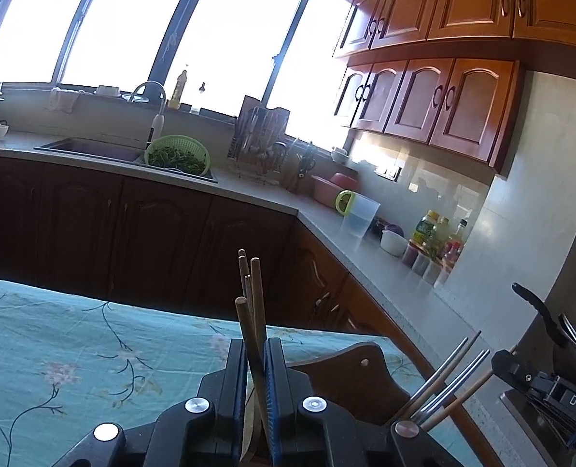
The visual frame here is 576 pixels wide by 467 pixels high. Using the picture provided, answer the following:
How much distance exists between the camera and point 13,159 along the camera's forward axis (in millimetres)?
812

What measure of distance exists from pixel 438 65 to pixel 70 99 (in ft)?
6.055

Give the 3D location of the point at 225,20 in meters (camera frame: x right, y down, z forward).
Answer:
(-0.333, -1.349, 1.551)

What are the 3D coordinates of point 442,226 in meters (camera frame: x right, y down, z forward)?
(0.656, -0.045, 1.186)

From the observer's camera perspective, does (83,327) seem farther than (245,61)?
No

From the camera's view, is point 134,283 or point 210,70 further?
point 210,70

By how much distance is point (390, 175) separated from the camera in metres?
1.686

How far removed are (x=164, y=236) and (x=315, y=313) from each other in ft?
2.154

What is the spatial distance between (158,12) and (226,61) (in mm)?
558

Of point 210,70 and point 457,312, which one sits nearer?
point 457,312

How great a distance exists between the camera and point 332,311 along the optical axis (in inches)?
37.27

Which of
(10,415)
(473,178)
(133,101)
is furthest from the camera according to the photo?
(133,101)

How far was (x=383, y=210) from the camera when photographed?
169.0 centimetres

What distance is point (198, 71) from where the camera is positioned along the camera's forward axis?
1629 millimetres

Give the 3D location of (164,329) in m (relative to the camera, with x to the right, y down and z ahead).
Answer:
(-0.173, 0.134, 0.393)

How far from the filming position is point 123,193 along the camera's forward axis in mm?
1038

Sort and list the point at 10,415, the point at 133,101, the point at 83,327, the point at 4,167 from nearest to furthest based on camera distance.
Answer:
the point at 10,415, the point at 83,327, the point at 4,167, the point at 133,101

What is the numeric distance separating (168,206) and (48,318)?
839 mm

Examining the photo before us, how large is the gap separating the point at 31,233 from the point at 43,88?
3.351ft

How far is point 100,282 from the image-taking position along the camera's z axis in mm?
1130

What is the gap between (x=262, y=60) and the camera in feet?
5.717

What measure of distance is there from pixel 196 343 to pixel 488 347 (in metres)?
0.771

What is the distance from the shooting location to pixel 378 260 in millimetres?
1045
